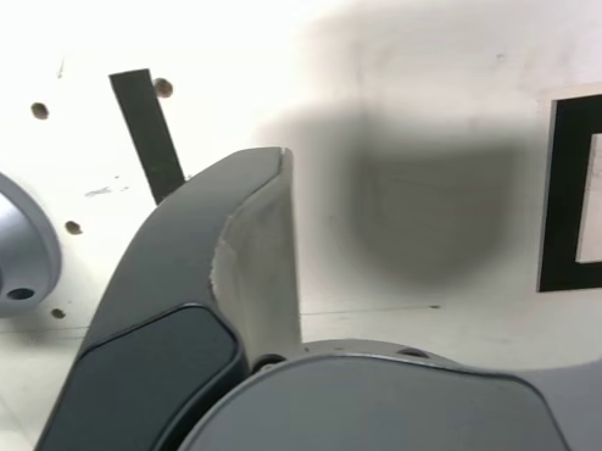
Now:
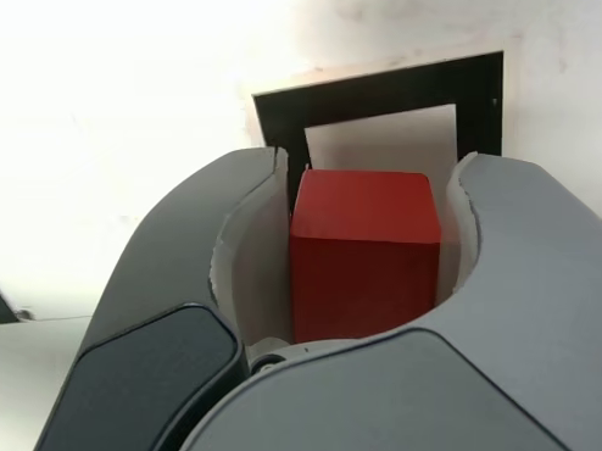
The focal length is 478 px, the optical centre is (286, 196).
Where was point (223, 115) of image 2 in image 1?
[518, 118]
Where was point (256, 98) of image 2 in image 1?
[556, 103]
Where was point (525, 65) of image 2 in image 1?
out of view
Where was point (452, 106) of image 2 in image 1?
out of view
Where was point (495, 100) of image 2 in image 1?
out of view
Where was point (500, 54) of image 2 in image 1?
out of view
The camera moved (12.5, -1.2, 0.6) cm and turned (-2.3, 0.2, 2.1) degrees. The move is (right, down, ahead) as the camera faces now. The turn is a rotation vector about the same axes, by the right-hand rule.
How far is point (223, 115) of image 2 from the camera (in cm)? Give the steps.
Match in image 1: (518, 118)
Lens distortion: small
Without the rotation = (518, 118) rotated by (2.3, -0.2, -2.1) degrees = (514, 90)
Disparity in x = 514 - 223 = 291 px
Pixels from centre = 514 - 286 = 228 px
Depth = (focal length * move right - pixels from centre * move ahead) / disparity = (478 * 12.5 - 228 * 0.6) / 291 = (5975 - 136.8) / 291 = 5838.2 / 291 = 20.1 cm
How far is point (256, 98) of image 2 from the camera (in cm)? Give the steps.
Match in image 1: (556, 103)
Lens distortion: small
Without the rotation = (556, 103) rotated by (2.3, -0.2, -2.1) degrees = (552, 73)
Disparity in x = 552 - 256 = 296 px
Pixels from centre = 552 - 286 = 266 px
Depth = (focal length * move right - pixels from centre * move ahead) / disparity = (478 * 12.5 - 266 * 0.6) / 296 = (5975 - 159.6) / 296 = 5815.4 / 296 = 19.6 cm
